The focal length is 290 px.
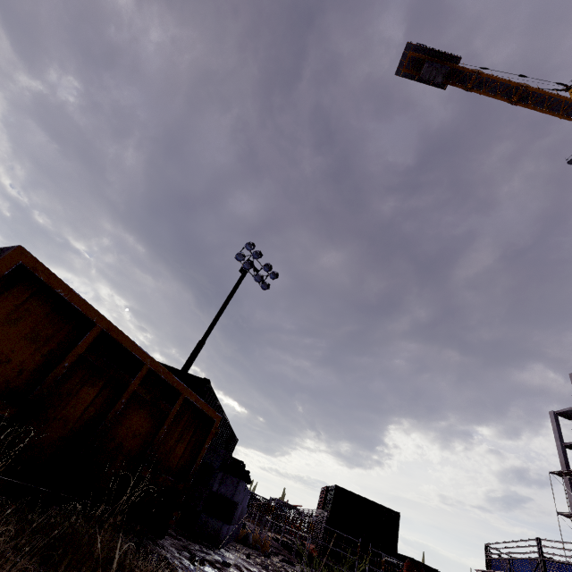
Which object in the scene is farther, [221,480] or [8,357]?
[221,480]

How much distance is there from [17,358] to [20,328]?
0.86 ft

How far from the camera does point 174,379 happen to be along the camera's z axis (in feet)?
12.8

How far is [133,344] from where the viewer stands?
11.0 feet

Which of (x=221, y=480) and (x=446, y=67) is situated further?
(x=446, y=67)

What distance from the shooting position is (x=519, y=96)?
34312mm

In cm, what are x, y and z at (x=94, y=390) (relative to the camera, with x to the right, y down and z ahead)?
(-204, 111, 305)

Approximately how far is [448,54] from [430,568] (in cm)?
5286

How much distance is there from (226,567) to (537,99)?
50159 mm

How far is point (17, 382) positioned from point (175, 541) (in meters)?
11.3

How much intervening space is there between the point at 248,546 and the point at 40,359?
787 centimetres

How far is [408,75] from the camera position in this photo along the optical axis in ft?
120

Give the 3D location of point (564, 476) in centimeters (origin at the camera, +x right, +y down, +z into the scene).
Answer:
(3246, 2225, 3334)

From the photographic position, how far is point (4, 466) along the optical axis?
7.95 ft

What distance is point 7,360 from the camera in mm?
2438

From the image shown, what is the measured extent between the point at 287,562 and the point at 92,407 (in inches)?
284

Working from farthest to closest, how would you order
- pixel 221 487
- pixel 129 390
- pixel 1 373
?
1. pixel 221 487
2. pixel 129 390
3. pixel 1 373

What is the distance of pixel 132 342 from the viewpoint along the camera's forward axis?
335cm

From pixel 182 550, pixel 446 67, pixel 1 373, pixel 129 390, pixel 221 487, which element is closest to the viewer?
pixel 1 373

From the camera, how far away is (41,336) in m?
2.64

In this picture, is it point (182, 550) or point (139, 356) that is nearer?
point (139, 356)

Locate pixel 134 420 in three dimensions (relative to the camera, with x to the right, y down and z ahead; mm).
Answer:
(-1831, 1626, 3457)

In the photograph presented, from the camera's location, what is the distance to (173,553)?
995 centimetres
